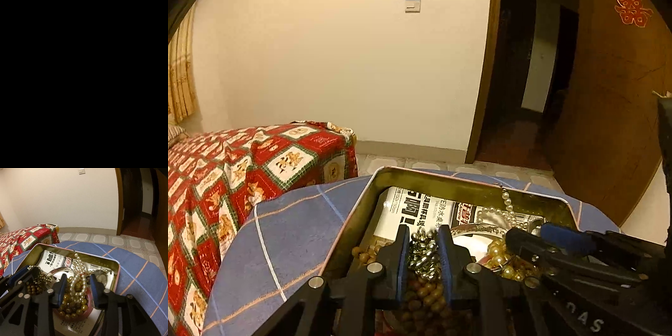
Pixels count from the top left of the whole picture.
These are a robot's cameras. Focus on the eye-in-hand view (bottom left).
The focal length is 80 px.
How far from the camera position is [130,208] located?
1.989 meters

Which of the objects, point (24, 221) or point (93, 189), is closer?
point (93, 189)

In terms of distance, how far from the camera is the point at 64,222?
134.2 centimetres

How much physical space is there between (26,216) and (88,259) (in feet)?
6.709

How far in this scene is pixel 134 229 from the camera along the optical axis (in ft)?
4.387

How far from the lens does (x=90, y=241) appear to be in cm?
123.3

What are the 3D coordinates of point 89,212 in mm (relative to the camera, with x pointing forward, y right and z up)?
(1110, 96, 604)

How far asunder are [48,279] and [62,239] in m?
1.297

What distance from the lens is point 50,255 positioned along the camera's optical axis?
197 millimetres

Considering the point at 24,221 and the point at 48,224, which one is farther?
the point at 24,221

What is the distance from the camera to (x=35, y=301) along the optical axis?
5.5cm

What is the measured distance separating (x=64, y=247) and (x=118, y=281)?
168 millimetres

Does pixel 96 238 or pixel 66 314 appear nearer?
pixel 66 314

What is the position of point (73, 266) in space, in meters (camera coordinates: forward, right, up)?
(0.168, -0.021, -0.031)

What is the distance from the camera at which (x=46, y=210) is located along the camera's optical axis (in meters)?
1.202

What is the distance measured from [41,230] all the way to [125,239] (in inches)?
47.11

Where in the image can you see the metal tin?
(116, 269)

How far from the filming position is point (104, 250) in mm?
195
